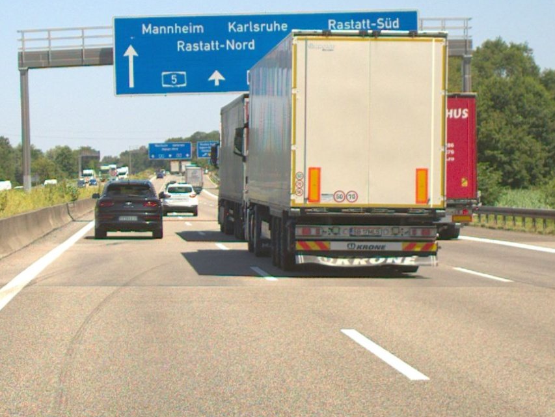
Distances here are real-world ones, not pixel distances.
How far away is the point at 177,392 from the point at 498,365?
12.3 ft

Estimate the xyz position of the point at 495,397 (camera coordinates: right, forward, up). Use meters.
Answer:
(1.58, 16.34, -1.36)

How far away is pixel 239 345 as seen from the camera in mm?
21351

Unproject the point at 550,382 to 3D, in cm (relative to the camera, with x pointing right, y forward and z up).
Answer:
(215, 1767, -136)

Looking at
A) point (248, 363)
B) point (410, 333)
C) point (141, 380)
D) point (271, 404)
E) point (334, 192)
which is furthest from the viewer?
point (334, 192)

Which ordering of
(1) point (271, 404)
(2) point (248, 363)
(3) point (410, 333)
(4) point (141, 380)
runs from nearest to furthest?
1. (1) point (271, 404)
2. (4) point (141, 380)
3. (2) point (248, 363)
4. (3) point (410, 333)

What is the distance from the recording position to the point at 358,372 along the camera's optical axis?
1847 cm

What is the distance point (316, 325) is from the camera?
24352 mm

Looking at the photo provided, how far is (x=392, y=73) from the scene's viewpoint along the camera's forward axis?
35.4 metres

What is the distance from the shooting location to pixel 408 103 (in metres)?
35.4

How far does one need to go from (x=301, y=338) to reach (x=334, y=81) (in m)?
13.3

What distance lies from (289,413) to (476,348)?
6260mm

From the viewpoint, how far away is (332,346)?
2126cm

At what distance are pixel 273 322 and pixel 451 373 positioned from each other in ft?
21.8

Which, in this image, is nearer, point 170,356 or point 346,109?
point 170,356

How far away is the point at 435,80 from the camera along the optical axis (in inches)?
1393

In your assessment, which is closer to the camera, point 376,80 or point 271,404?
point 271,404

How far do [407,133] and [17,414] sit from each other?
21.0 metres

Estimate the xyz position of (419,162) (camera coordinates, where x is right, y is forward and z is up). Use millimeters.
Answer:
(2236, 35403, 721)

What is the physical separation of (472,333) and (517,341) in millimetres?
1179

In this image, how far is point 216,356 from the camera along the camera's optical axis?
20.1 metres

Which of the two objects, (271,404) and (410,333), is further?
(410,333)

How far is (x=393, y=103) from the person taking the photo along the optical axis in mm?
35365
